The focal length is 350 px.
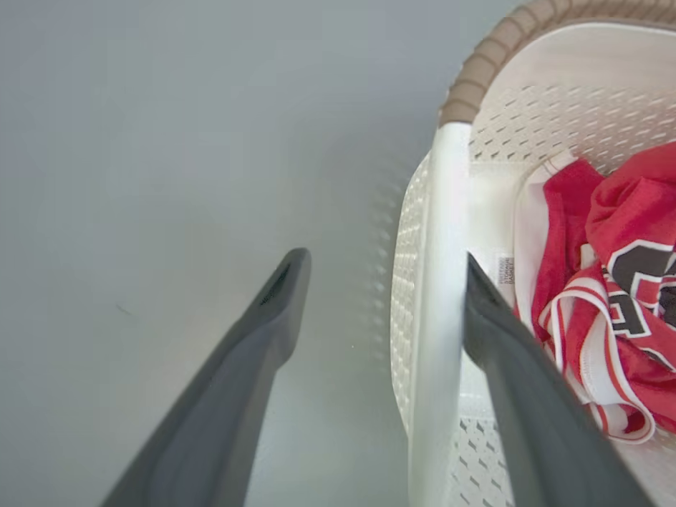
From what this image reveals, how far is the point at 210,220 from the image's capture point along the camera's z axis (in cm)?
25.4

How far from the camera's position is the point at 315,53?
24.6 cm

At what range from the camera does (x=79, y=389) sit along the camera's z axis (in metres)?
0.263

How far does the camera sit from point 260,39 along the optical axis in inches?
9.72

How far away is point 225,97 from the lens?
0.250 metres

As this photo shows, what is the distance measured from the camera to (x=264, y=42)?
24.7 cm

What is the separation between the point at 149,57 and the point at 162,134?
0.057 metres

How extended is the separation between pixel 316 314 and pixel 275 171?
4.16 inches

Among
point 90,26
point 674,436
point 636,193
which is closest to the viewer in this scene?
point 636,193

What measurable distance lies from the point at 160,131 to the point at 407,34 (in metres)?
0.190

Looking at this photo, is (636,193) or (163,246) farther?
(163,246)

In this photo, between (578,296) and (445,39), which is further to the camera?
(445,39)

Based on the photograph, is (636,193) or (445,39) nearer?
(636,193)

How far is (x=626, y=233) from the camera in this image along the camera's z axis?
15.3 centimetres

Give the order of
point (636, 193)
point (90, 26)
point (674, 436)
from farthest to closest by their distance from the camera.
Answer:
point (90, 26) → point (674, 436) → point (636, 193)

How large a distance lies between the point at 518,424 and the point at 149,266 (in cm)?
25.7

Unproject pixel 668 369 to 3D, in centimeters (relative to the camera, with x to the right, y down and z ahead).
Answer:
(17.5, 6.3, 16.8)

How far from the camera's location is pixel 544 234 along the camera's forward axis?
205 millimetres

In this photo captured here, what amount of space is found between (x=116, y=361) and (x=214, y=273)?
95 mm

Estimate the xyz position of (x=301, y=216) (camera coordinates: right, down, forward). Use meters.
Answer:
(-0.025, -0.026, 0.250)

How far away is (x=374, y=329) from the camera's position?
0.827 ft

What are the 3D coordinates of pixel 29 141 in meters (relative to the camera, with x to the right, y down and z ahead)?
(-0.219, -0.080, 0.254)

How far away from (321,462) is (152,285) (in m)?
0.176
